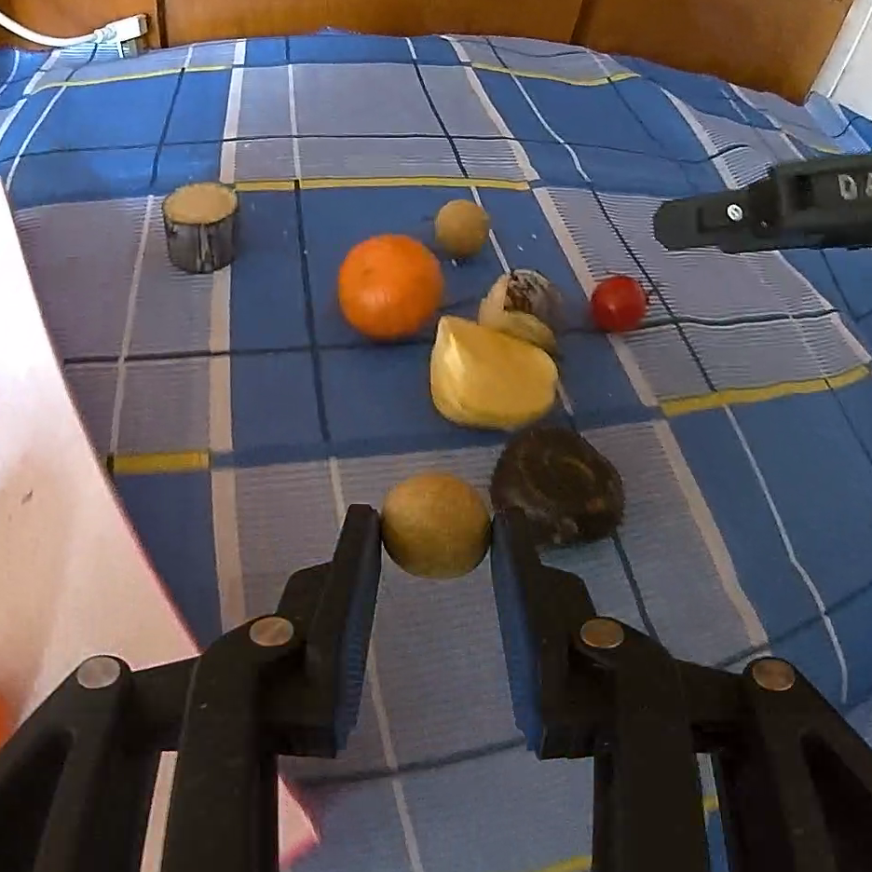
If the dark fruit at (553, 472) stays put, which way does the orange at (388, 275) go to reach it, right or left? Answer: Right
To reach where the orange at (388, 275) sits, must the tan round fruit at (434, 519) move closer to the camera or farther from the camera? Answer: Farther
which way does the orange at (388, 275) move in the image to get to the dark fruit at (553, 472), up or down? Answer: Down
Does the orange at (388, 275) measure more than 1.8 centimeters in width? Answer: Yes
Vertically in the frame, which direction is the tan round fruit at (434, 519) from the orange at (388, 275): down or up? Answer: Down
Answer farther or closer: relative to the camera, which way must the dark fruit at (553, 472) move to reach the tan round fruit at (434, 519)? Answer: Closer
